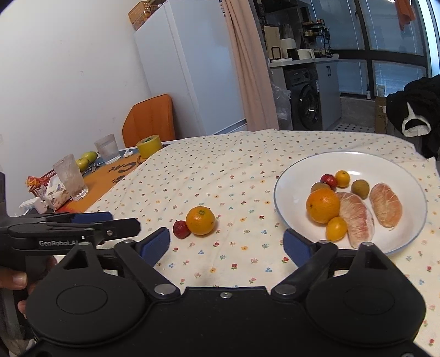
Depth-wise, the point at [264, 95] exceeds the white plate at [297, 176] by 955 millimeters.
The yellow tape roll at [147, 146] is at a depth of 599 millimeters.
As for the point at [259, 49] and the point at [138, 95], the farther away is the point at [138, 95].
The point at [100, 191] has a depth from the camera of 490 millimeters.
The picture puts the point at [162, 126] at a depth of 1129 millimeters.
